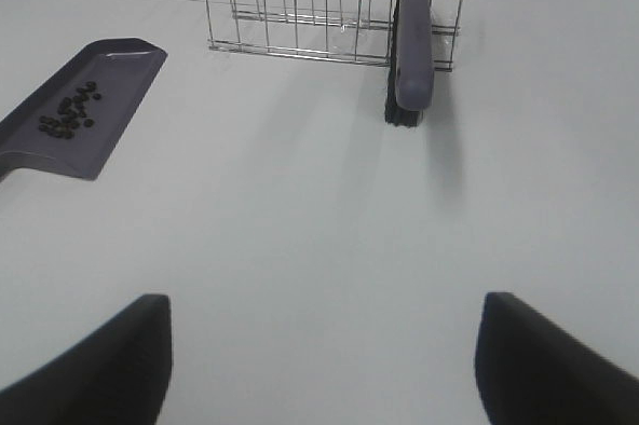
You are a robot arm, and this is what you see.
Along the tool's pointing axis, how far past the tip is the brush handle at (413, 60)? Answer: 12.1 inches
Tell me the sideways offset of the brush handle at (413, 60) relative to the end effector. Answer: right: 2.9 inches
